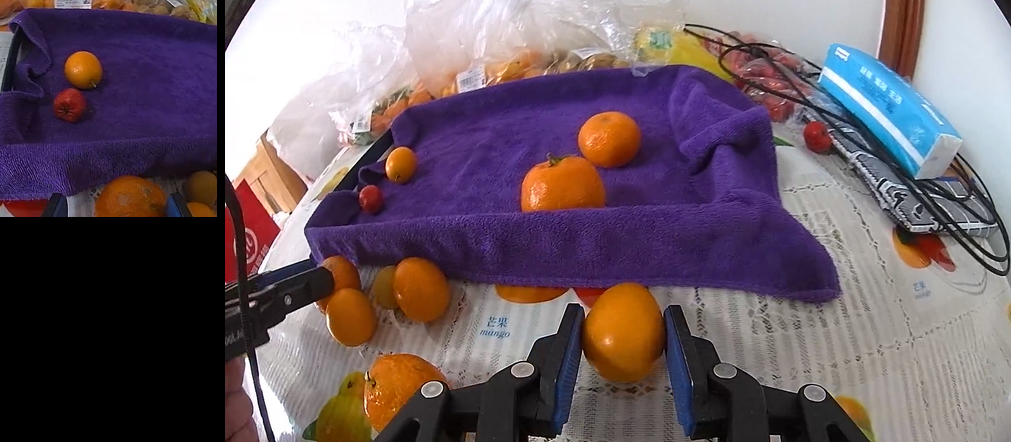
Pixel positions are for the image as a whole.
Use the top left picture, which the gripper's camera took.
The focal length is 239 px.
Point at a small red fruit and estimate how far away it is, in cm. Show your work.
Pixel: (69, 104)
Edge pixels: (54, 98), (85, 111)
Span in pixels = √((85 - 54)² + (111 - 98)²) = 34 px
Actual span ≈ 2.5 cm
Distance from the camera = focal length · actual span / span in pixels = 239 · 2.5 / 34 = 17.6 cm
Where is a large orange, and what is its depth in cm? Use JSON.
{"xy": [130, 212], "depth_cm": 11.2}
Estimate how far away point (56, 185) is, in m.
0.13
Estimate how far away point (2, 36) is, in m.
0.25
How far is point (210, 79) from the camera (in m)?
0.26
